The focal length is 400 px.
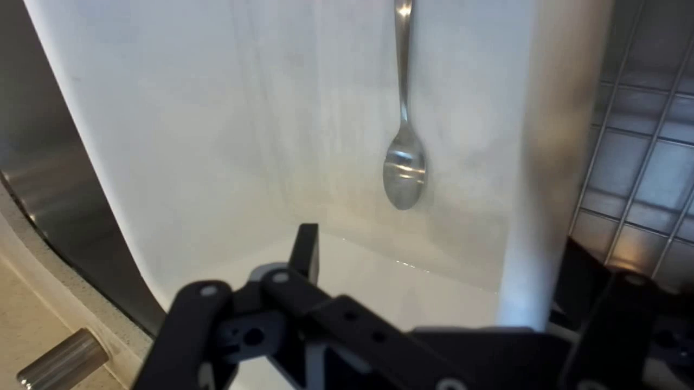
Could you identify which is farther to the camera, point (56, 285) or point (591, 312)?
point (56, 285)

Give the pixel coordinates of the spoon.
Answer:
(404, 167)

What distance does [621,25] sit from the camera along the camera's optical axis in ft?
0.72

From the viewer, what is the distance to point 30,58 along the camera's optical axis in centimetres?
45.0

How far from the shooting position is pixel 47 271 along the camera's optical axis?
42.6cm

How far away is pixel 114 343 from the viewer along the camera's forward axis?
369mm

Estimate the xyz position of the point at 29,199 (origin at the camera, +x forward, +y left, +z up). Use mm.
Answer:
(473, 380, -4)

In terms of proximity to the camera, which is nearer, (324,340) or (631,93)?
(324,340)

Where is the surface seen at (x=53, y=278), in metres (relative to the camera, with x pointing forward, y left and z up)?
(0.428, 0.317, -0.089)

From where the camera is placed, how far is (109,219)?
507 millimetres

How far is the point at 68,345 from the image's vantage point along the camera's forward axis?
15.34 inches

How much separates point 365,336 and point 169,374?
40 mm

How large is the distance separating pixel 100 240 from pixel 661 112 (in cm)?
54.8

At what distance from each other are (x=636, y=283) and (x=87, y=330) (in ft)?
1.53

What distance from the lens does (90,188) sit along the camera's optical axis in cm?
51.4

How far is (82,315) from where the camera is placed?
409 mm

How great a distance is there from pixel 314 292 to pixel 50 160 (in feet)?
1.74
